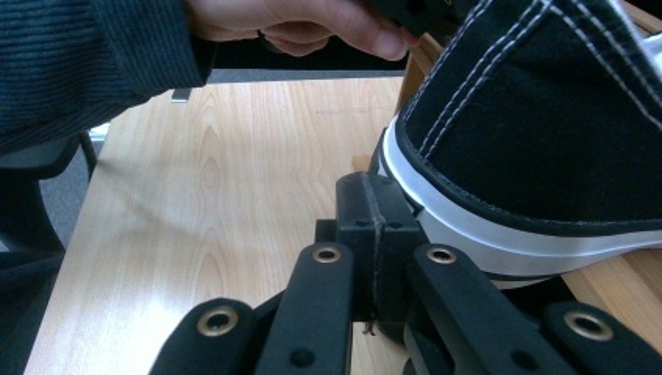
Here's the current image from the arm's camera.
How much distance separates the camera from the surface at (277, 274)? A rough figure will do.
0.31 meters

Any idea how far the surface at (270, 255) is from the surface at (266, 197)? A rough figure will do.
0.07 meters

Tell me the distance from the viewpoint to the surface at (270, 255). A rough figure will do.
0.32 meters

What's the difference between how far the surface at (144, 141) is and how far the surface at (395, 39) is from the camera? A rough figure will do.
0.24 meters

What distance separates the surface at (242, 174) from the camera? A rough figure will do.
0.38 meters

How far away from the viewer does the surface at (266, 197) sit? A rough figure will do.
0.37 meters

Now find how far the surface at (395, 39) is from the surface at (242, 174). A rough figure will do.
0.26 meters

Looking at this photo, what's the depth of the surface at (124, 182)? A rough figure will do.
0.36 meters

